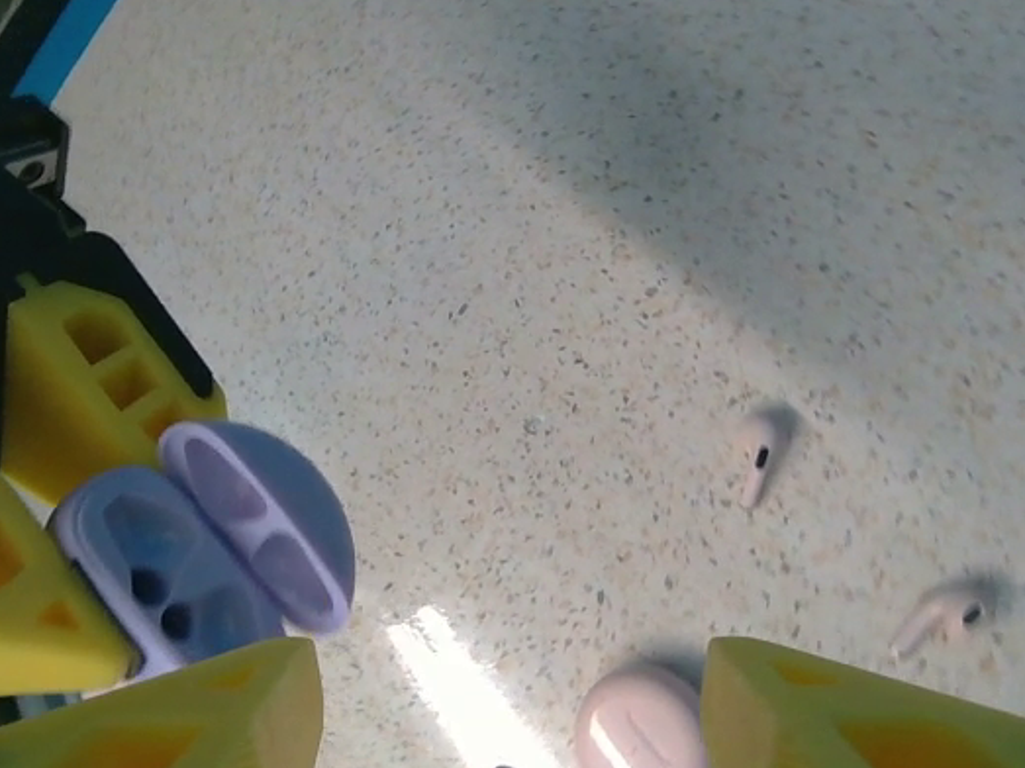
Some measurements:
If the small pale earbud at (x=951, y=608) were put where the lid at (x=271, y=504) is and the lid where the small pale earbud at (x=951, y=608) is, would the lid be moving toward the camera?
No
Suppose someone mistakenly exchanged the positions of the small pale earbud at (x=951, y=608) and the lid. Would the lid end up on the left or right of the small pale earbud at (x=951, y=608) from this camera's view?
Right
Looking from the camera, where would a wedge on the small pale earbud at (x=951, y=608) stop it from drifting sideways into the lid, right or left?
Left
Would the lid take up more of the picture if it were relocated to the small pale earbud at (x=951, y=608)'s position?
No
